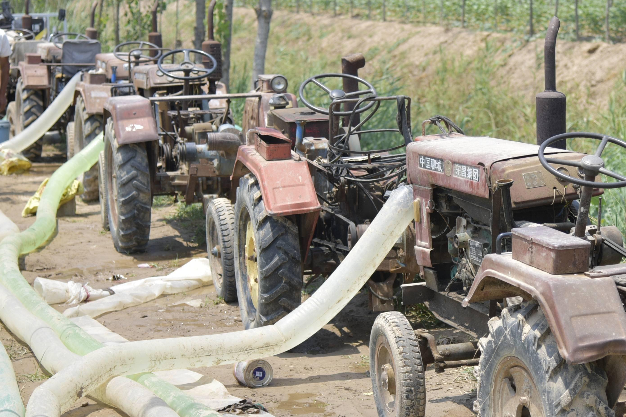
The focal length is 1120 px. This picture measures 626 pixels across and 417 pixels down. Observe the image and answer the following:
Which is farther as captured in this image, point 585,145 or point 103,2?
point 103,2

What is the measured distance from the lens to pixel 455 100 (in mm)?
17237

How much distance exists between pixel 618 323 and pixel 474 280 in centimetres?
114

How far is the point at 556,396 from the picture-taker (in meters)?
3.95

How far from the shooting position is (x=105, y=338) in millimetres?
6474

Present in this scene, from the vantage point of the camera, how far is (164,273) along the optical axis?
28.7ft

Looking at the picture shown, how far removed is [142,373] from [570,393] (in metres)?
2.61

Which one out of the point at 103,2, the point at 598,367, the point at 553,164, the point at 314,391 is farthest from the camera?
the point at 103,2

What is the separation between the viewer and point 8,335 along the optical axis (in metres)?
7.21

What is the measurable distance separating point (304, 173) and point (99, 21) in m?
14.6

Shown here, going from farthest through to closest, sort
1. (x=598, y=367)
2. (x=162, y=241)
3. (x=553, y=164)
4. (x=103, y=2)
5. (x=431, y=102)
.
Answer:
(x=103, y=2) > (x=431, y=102) > (x=162, y=241) > (x=553, y=164) > (x=598, y=367)

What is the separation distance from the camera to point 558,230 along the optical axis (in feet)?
15.4

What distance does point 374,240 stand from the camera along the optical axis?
5.79m

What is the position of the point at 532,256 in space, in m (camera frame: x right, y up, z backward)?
(0.86, -0.19, -4.34)

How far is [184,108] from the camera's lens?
32.2 feet

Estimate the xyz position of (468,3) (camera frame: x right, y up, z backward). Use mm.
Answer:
(3959, 5238, -28655)

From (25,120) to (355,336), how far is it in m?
7.34

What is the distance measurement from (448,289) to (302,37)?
85.1 ft

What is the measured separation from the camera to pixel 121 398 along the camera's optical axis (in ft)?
18.1

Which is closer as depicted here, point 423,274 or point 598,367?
point 598,367

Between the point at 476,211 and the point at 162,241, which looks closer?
the point at 476,211

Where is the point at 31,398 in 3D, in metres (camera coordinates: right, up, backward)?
(-1.32, -0.89, -5.34)

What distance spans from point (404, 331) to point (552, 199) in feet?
3.05
